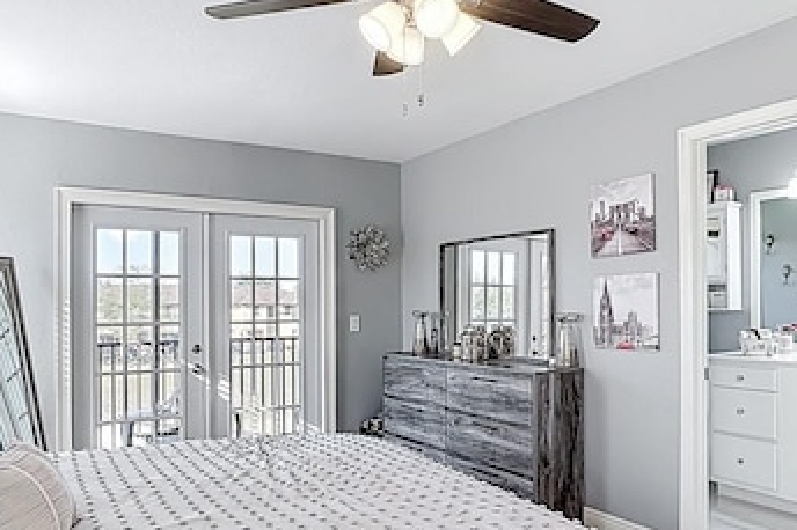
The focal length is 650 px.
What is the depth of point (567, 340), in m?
3.889
